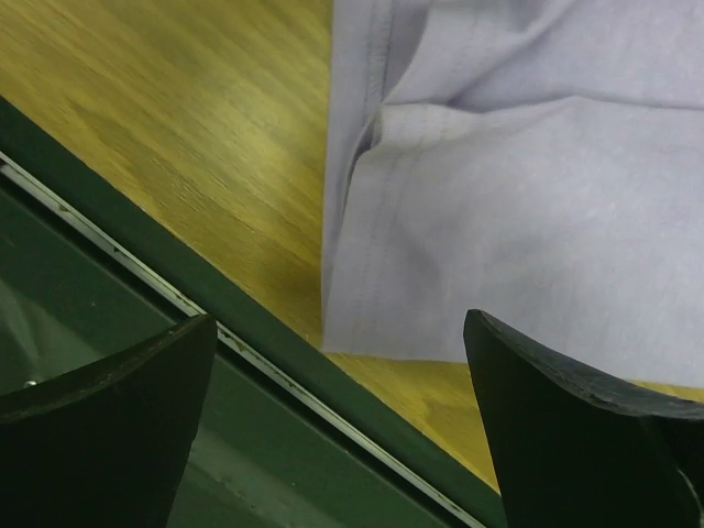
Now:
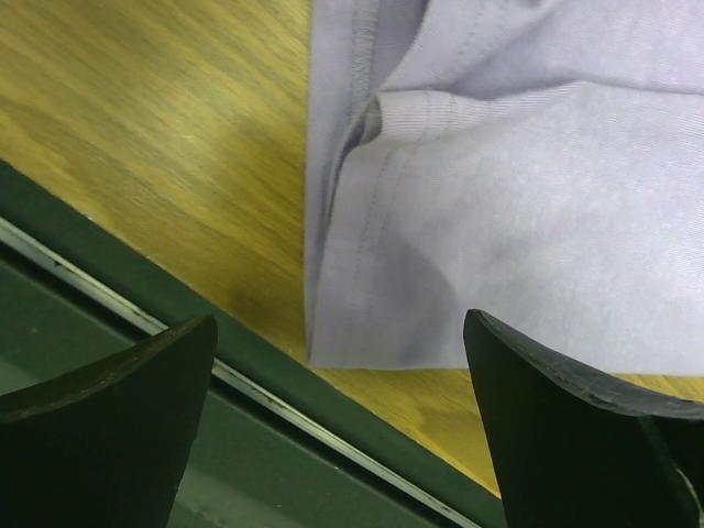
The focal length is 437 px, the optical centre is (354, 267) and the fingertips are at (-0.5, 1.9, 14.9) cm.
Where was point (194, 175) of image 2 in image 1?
[230, 175]
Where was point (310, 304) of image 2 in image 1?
[325, 294]
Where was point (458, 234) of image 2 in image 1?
[461, 235]
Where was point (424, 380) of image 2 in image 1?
[429, 371]
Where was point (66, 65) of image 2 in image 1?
[132, 82]
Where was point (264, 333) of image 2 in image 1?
[285, 319]
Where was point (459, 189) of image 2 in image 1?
[461, 194]
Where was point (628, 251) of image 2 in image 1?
[628, 258]
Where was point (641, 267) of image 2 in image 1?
[642, 274]
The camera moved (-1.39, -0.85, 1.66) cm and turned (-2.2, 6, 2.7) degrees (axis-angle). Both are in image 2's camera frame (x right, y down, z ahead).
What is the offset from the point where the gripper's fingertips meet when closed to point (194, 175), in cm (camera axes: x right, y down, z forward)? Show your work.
Match in image 1: (230, 175)
Lens distortion: small
Corrected for the turn = (230, 175) rotated by (2.2, -6, -2.7) degrees = (173, 161)
Parallax in x = 173 - 194 = -21 px
Pixels from centre = 173 - 354 = -181 px
Depth = (focal length × move right - pixels from centre × move ahead) / parallax = (437 × (-1.39) - (-181) × 1.66) / (-21) = (-607.43 - (-300.46)) / (-21) = -306.97 / (-21) = 14.6 cm
Right of the camera = (x - centre x) × depth / focal length = (194 - 354) × 14.6 / 437 = -5.3 cm
Down from the camera = (y - centre y) × depth / focal length = (175 - 267) × 14.6 / 437 = -3.1 cm
From the fingertips = (right, down, depth) - fingertips = (-5.3, -3.1, 14.6) - (-0.5, 1.9, 14.9) = (-4.8, -5.0, -0.3) cm
Is that point where the fingertips would close? no
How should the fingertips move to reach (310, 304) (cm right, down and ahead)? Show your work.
Match in image 1: (325, 294)
Lens distortion: small
Corrected for the turn = (325, 294) rotated by (2.2, -6, -2.7) degrees = (280, 280)
Parallax in x = 280 - 310 = -30 px
Pixels from centre = 280 - 354 = -74 px
Depth = (focal length × move right - pixels from centre × move ahead) / parallax = (437 × (-1.39) - (-74) × 1.66) / (-30) = (-607.43 - (-122.84)) / (-30) = -484.59 / (-30) = 16.2 cm
Right of the camera = (x - centre x) × depth / focal length = (310 - 354) × 16.2 / 437 = -1.6 cm
Down from the camera = (y - centre y) × depth / focal length = (304 - 267) × 16.2 / 437 = 1.4 cm
From the fingertips = (right, down, depth) - fingertips = (-1.6, 1.4, 16.2) - (-0.5, 1.9, 14.9) = (-1.1, -0.5, 1.3) cm
Is that point where the fingertips would close? maybe
